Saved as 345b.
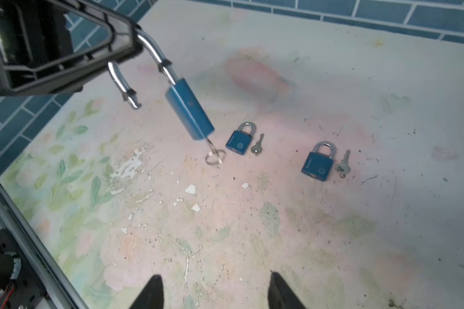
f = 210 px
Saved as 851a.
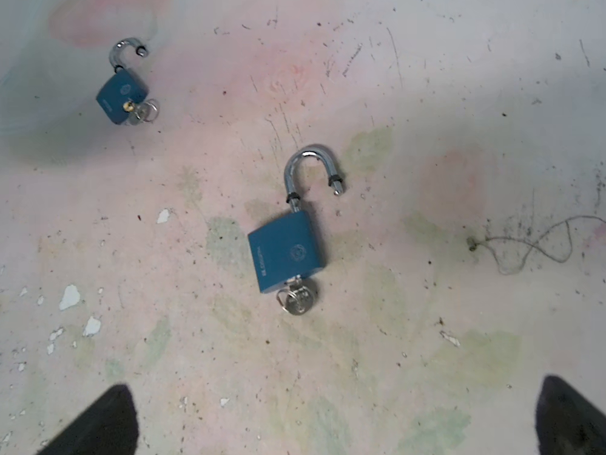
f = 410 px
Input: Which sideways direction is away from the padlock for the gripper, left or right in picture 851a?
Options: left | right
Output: right
